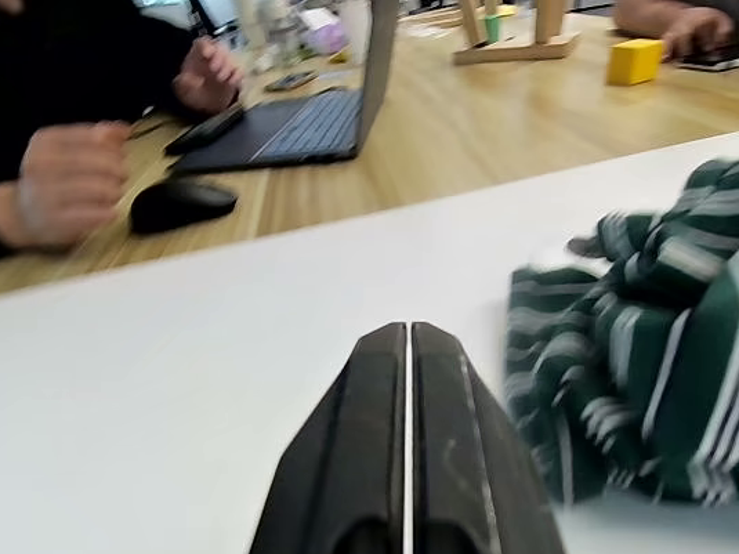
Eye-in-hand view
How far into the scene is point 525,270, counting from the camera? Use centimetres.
I'd say 22.7 centimetres.
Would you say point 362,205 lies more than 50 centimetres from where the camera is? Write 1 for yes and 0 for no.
0
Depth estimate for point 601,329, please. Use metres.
0.136 metres.
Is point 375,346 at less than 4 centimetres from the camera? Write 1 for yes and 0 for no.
0
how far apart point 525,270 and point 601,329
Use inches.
My estimate is 3.7 inches.
